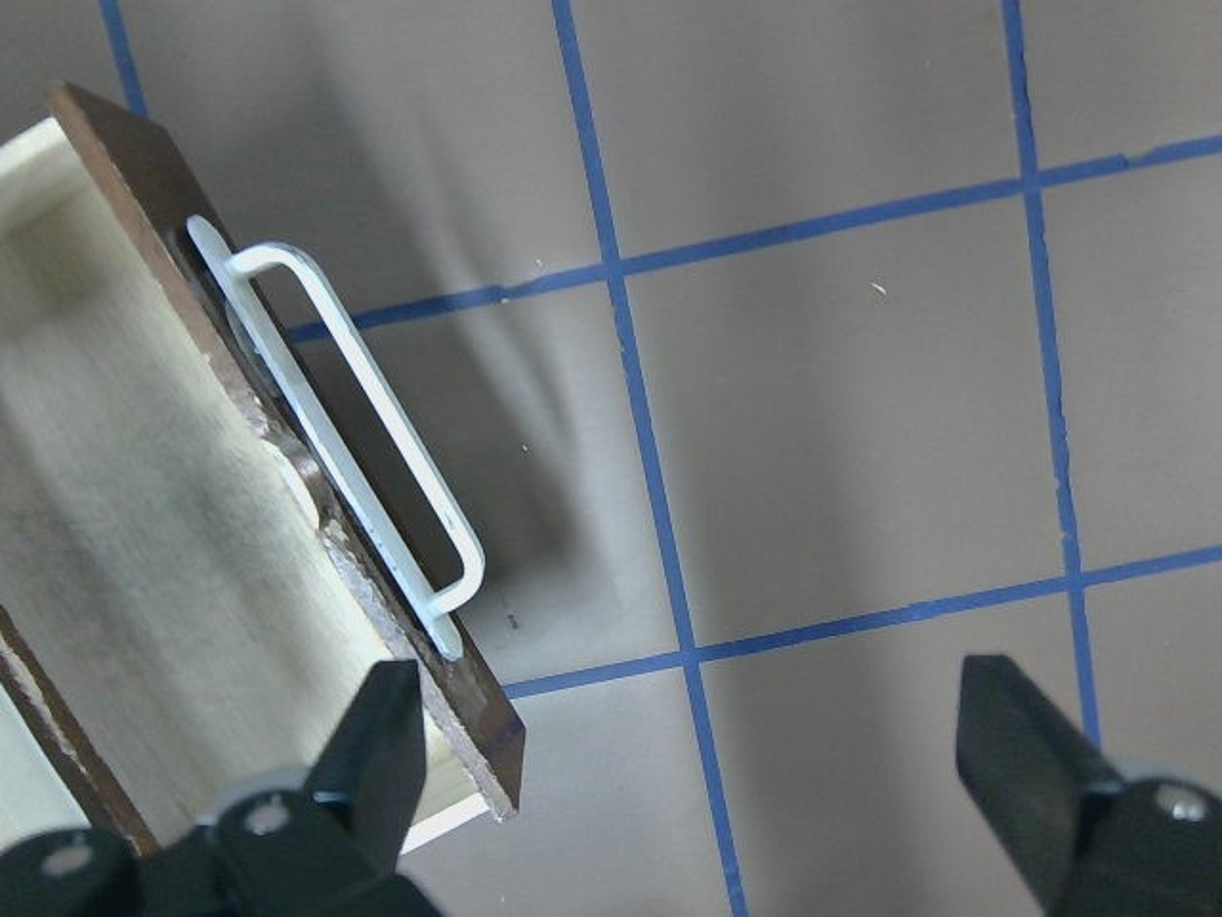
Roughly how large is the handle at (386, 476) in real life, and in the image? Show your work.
Actual size ≈ 16.2 cm
Endpoints: (252, 247), (461, 603)
Apparent size = sqrt((461 - 252)^2 + (603 - 247)^2) = 413 px
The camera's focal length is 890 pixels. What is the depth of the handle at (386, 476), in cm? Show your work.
Depth = focal length * actual size / apparent size = 890 * 16.2 / 413 = 34.9 cm
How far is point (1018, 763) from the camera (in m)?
0.122
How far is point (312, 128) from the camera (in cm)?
48.5
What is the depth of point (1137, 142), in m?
0.491
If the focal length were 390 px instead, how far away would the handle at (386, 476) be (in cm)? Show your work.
Depth = focal length * actual size / apparent size = 390 * 16.2 / 413 = 15.3 cm
